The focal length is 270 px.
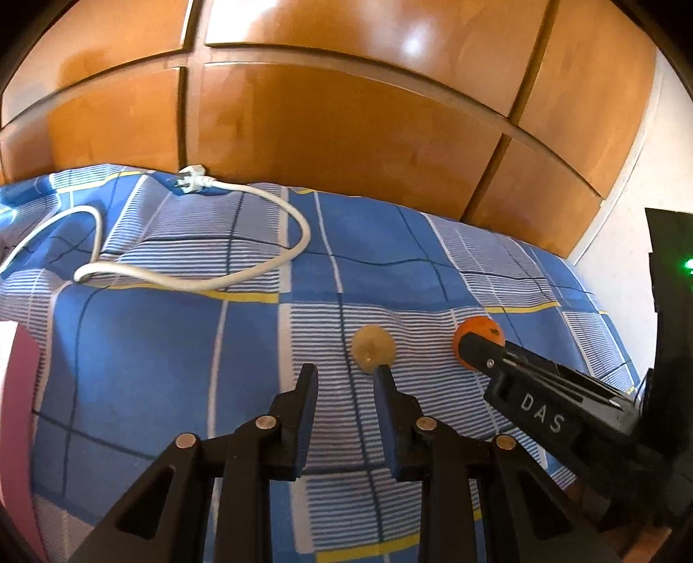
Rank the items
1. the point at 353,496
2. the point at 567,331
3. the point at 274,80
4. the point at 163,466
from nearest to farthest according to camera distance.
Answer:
the point at 163,466 → the point at 353,496 → the point at 274,80 → the point at 567,331

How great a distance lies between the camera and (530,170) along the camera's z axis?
0.294 meters

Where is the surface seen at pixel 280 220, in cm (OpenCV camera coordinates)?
(-5.5, -6.9, 21.5)

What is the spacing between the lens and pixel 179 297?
14.4 cm

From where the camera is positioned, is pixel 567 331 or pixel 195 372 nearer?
pixel 195 372

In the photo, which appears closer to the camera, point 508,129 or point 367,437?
point 367,437

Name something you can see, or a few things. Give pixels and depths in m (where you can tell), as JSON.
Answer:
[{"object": "kiwi", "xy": [373, 349], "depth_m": 0.146}, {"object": "white wall", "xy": [623, 243]}, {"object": "white power cable", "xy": [193, 285]}]

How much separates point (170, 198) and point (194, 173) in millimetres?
36

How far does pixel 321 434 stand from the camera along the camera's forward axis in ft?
0.404

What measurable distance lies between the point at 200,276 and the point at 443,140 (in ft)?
0.974

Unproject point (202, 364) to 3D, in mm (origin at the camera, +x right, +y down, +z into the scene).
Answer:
(-77, 34, 128)

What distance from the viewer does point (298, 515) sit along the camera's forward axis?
9.2 centimetres

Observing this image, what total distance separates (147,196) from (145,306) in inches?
5.62

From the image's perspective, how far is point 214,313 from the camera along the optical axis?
0.488ft

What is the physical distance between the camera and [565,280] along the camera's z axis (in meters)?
0.328

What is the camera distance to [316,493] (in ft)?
0.333

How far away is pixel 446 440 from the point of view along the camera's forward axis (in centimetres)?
6.7

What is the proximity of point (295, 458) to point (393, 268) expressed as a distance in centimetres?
17.5
